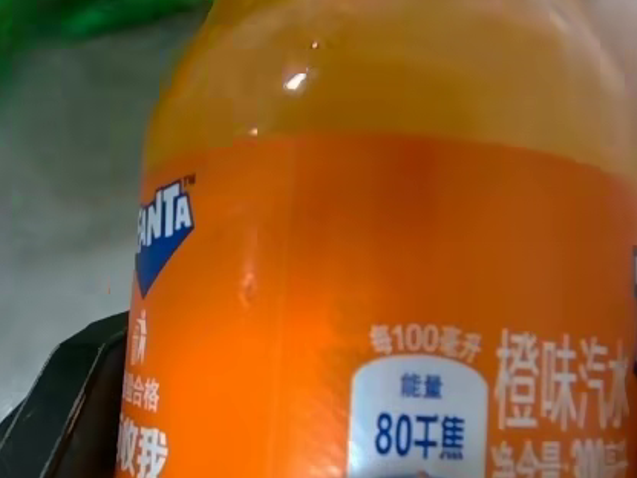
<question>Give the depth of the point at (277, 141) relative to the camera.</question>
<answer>about 6.0 cm</answer>
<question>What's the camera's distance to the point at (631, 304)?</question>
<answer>about 6.8 cm</answer>
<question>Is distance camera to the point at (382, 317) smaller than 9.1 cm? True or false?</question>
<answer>true</answer>
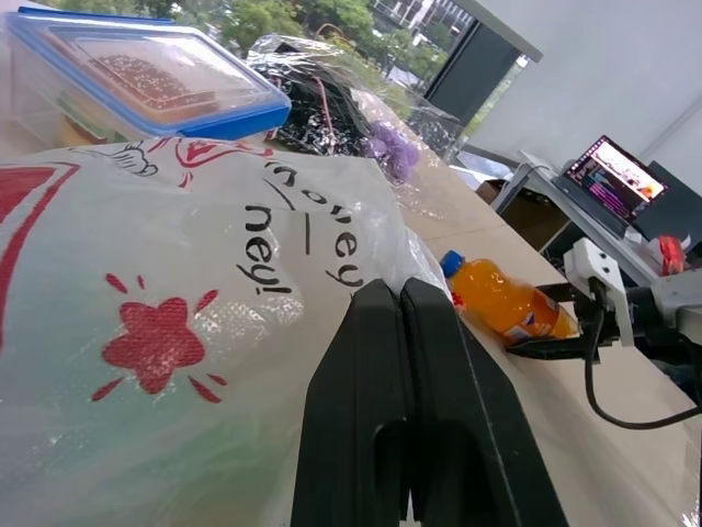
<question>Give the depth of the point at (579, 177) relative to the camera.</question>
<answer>about 141.9 cm</answer>
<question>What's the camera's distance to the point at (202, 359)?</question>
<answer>about 10.4 cm</answer>
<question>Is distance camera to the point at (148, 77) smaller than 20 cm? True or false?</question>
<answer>false</answer>
